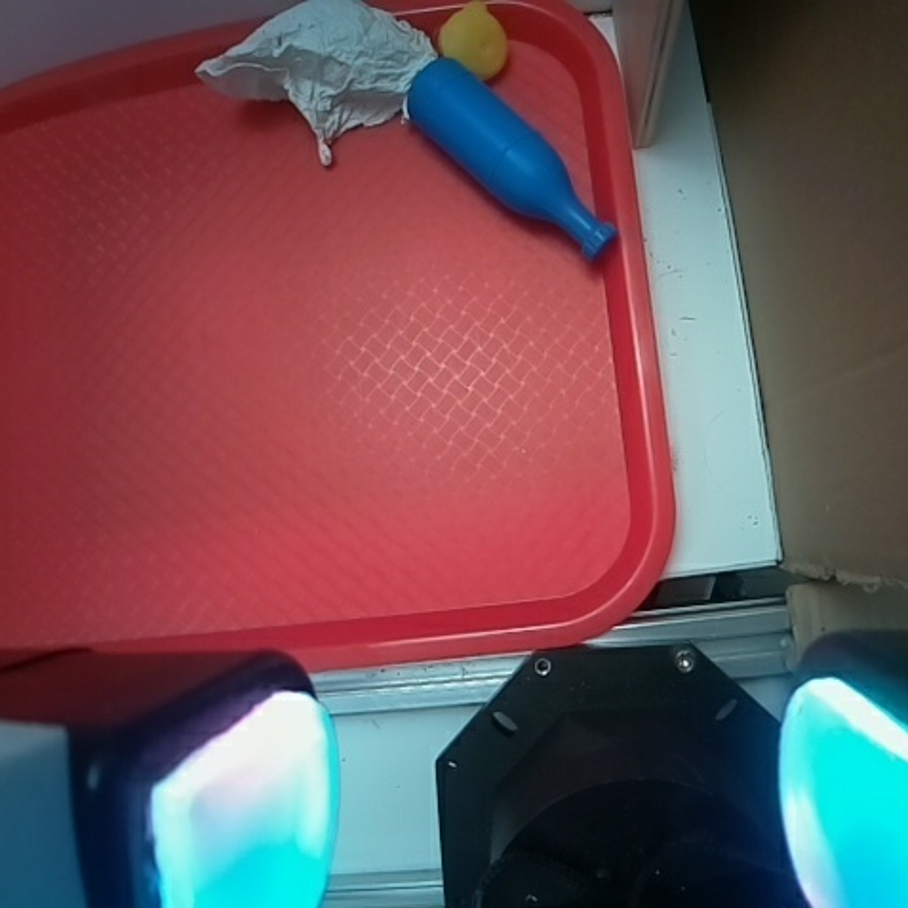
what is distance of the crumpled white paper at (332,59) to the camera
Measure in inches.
Close to 10.2 inches.
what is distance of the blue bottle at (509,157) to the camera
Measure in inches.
Close to 10.4 inches.
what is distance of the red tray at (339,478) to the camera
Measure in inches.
Close to 11.2 inches.
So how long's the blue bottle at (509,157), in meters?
It's 0.113 meters long.
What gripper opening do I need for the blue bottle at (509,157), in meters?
Best guess: 0.032 meters.
